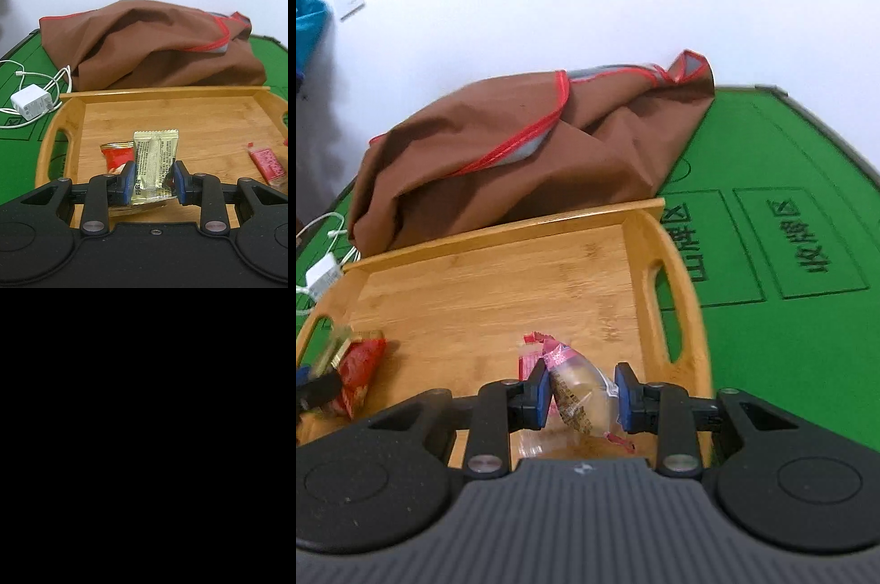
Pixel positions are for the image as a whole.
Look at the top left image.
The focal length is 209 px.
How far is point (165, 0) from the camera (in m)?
0.676
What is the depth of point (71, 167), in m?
0.217
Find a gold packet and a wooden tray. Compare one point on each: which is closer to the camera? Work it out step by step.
Gold packet: pixel (156, 160), depth ≈ 15.5 cm
Wooden tray: pixel (213, 91), depth ≈ 34.4 cm
Comparison: 15.5 < 34.4
Answer: gold packet
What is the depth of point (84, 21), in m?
0.341
